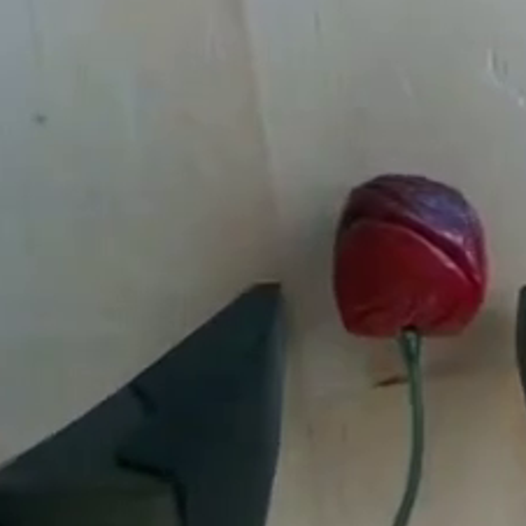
| the red fruit seen at (410, 240) span across (cm) | 1.9 |
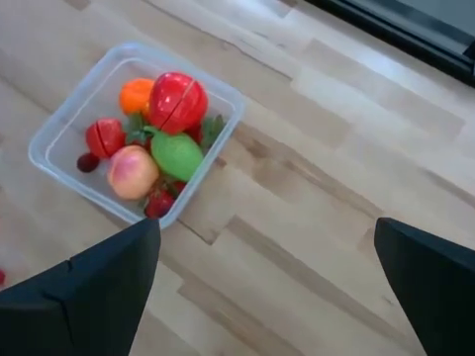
| the produce seen at (133, 173) span across (cm) | 5.1 |
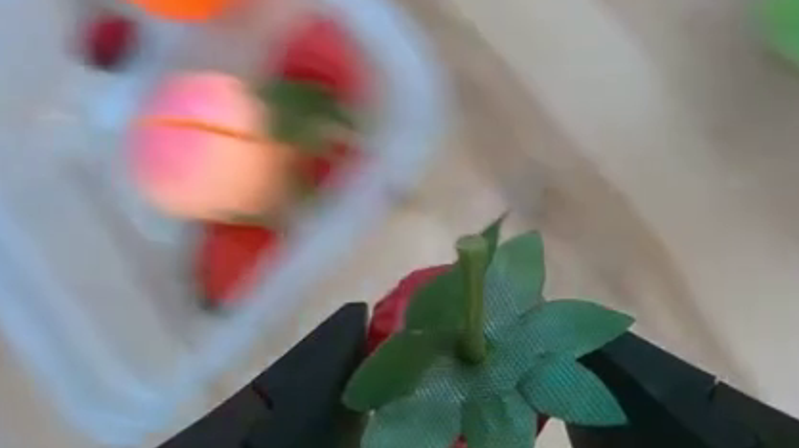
| the small strawberry seen at (320, 60) span across (cm) | 3.1 |
